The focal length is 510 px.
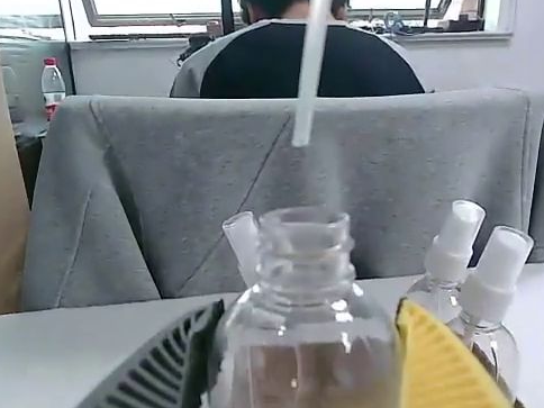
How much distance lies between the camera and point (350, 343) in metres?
0.098

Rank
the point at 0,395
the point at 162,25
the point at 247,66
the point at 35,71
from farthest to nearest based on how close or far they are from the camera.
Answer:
the point at 162,25, the point at 35,71, the point at 247,66, the point at 0,395

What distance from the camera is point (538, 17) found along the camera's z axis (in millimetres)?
2057

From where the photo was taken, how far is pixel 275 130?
1.392ft

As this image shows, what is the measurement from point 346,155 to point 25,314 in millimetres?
341

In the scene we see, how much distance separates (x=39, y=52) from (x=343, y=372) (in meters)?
1.810

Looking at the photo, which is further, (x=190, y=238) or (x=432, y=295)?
(x=190, y=238)

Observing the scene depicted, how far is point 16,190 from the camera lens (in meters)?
1.048

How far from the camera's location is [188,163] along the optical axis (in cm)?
42.6

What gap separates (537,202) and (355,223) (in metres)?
0.178

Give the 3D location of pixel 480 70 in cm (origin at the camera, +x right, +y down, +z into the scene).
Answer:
(87.2, -55.9, 212.1)

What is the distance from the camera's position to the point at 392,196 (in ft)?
1.521

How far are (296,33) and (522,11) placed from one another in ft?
5.780

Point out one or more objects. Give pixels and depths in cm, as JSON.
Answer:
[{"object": "bottle", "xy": [304, 369], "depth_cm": 9.6}]

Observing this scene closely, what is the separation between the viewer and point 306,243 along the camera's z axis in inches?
3.94

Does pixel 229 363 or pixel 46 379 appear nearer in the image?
pixel 229 363

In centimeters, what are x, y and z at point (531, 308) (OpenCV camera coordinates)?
(23.2, 9.4, 44.9)

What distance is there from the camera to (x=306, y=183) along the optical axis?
1.473 ft
